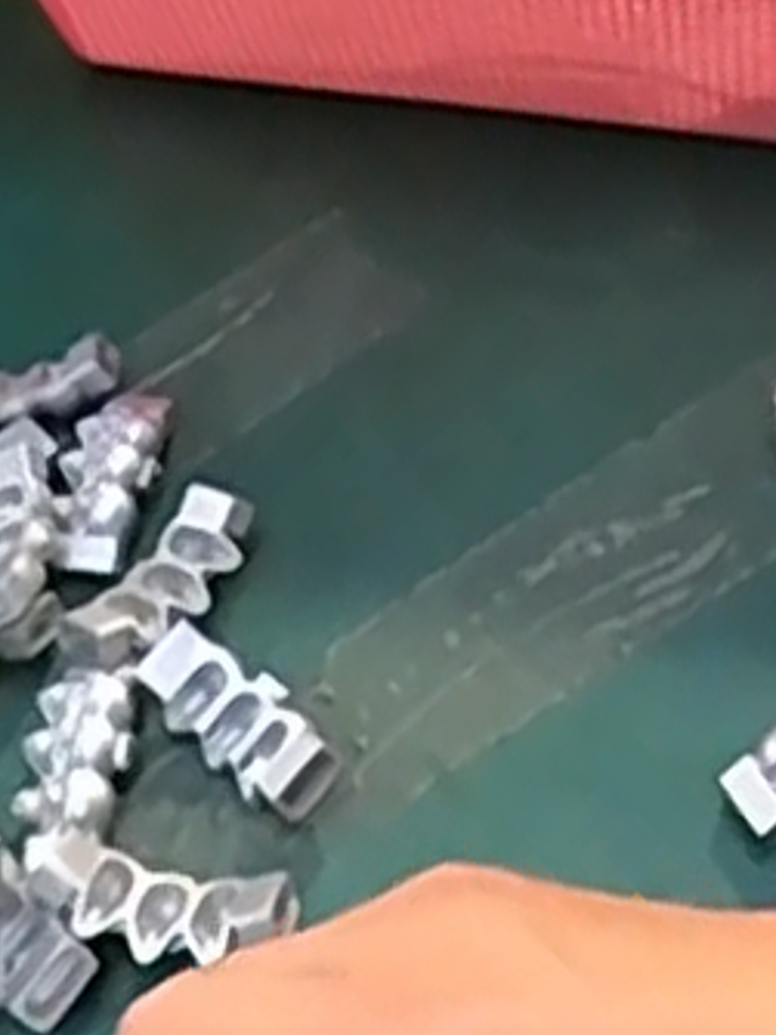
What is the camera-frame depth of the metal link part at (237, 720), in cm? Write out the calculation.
Opposite edges: (158, 640), (321, 798)
Physical size across the line of sight ≈ 4.5 cm
Size in the image = √((321 − 158)² + (798 − 640)²) = 227 px
Focal length ≈ 1850 px
Depth = focal length × physical size ÷ size in the image = 1850 × 4.5 ÷ 227 = 36.7 cm
